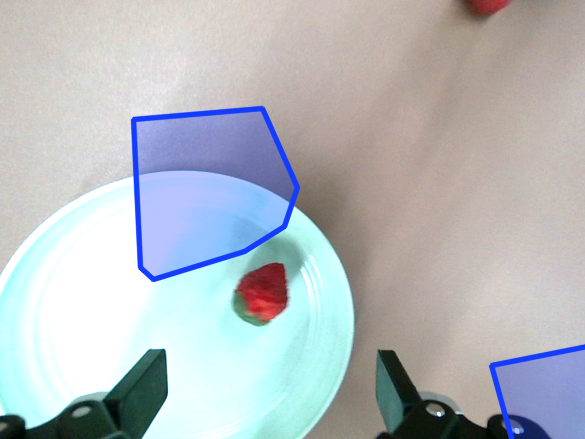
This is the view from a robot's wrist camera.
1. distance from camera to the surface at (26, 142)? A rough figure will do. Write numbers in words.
Nineteen centimetres
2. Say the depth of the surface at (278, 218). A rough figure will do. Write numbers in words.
Twenty-one centimetres
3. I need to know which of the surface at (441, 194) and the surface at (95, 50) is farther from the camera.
The surface at (441, 194)
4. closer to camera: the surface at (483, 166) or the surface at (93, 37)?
The surface at (93, 37)
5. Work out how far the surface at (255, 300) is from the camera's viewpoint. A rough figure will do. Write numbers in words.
Twenty centimetres
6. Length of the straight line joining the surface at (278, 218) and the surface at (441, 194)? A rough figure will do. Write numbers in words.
Twelve centimetres
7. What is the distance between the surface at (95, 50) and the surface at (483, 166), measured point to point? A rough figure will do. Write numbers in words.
Twenty-six centimetres
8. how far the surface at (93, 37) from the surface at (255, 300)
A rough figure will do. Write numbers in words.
Sixteen centimetres
